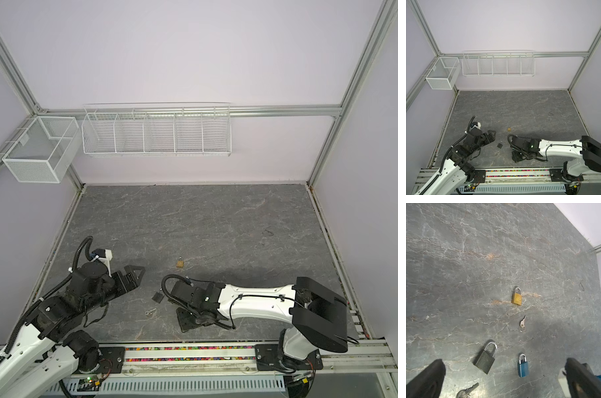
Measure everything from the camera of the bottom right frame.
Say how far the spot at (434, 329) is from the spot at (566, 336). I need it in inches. 15.4 in
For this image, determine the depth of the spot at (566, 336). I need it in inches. 16.4 in
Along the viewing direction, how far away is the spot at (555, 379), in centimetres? 35.2 cm
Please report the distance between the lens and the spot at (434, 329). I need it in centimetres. 20.1 cm
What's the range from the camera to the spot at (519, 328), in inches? 12.0 in
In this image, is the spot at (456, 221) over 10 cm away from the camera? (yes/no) yes
